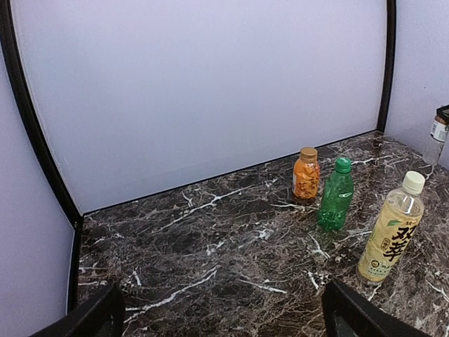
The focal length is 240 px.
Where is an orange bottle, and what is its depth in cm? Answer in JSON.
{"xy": [306, 170], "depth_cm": 51.3}
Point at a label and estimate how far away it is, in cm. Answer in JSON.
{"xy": [393, 231], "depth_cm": 26.5}
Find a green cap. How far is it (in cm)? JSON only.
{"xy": [342, 163], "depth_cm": 38.4}
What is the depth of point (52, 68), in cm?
41.9
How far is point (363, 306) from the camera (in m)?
0.06
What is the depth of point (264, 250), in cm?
43.9
